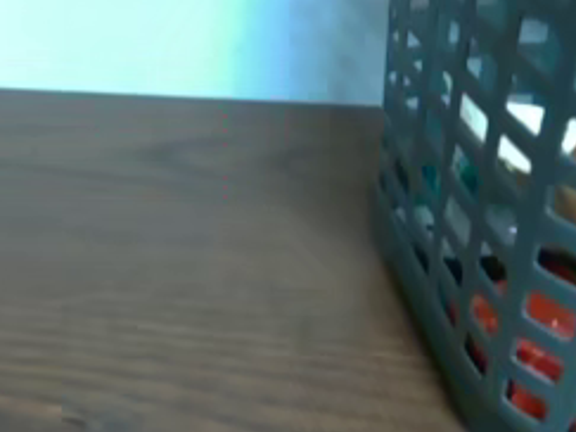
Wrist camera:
**Question:** Is point x=202, y=281 nearer to the point the photo was taken from than point x=463, y=200? True or false?
**Answer:** false

**Question:** Looking at this photo, is point x=50, y=226 farther from the camera than point x=74, y=357? True or false?
**Answer:** true

**Question:** Between point x=240, y=224 and point x=451, y=198, which is further from where the shot was taken? Tell me briefly.
**Answer:** Comparing point x=451, y=198 with point x=240, y=224, the object at greater depth is point x=240, y=224.

**Question:** Report the point-to-point distance between point x=240, y=224 and point x=468, y=345. I need it in cm. Tell me briefly.
**Answer:** Going straight from point x=240, y=224 to point x=468, y=345 covers 17.8 centimeters.

**Question:** Let me know the depth of point x=468, y=345. I need it in cm. Tell me briefly.
**Answer:** The z-distance from the camera to point x=468, y=345 is 34.8 centimeters.

**Question:** How far off is point x=202, y=281 from point x=74, y=357, in cm? Tell me briefly.
**Answer:** The actual distance between point x=74, y=357 and point x=202, y=281 is close to 9.1 centimeters.

**Question:** So how far is point x=463, y=200 from point x=50, y=226, in cm? Tell me briefly.
**Answer:** Measured point to point, point x=463, y=200 and point x=50, y=226 are 24.9 centimeters apart.

